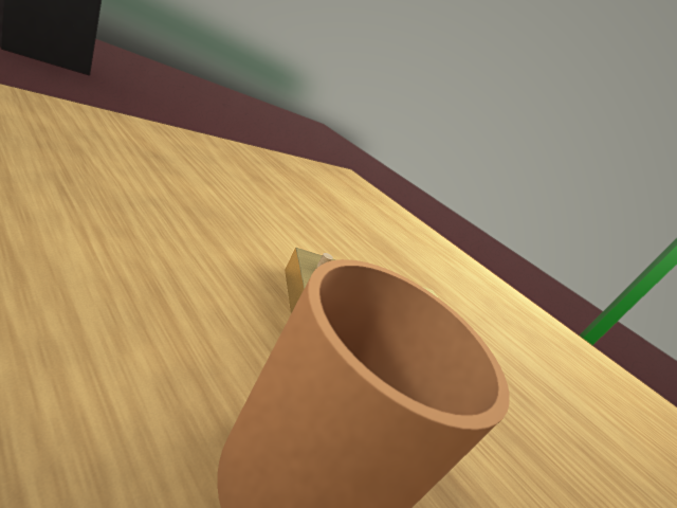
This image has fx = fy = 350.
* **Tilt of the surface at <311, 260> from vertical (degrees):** 89°
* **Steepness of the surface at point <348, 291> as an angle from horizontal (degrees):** 90°
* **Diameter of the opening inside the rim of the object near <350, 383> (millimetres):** 64 mm
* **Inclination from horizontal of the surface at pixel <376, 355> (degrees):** 90°
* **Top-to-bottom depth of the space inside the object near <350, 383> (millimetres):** 85 mm
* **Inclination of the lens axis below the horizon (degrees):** 24°
